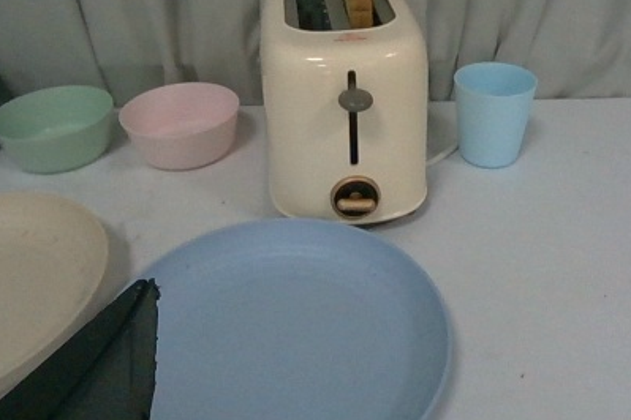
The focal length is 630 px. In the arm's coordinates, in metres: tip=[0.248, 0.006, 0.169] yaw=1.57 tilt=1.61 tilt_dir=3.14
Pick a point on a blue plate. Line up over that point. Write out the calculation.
Blue plate: pixel (283, 356)
Where the gripper would land: below the image
Offset right in the image ~ -0.052 m
Offset up in the image ~ 0.227 m
Image right, in the arm's axes = (cos(yaw), sin(yaw)) = (cos(1.57), sin(1.57)) = (0.001, 1.000)
Image up, in the arm's axes = (-sin(yaw), cos(yaw)) = (-1.000, 0.001)
Move = offset right * image right + offset up * image up = -0.052 * (0.001, 1.000) + 0.227 * (-1.000, 0.001) = (-0.227, -0.052) m
New position = tip + move = (0.248, 0.006) + (-0.227, -0.052) = (0.021, -0.046) m
Length of the move = sqrt((-0.227)**2 + (-0.052)**2) = 0.233 m
Lined up before moving (within 0.02 m)? 0.233 >= 0.02, so no
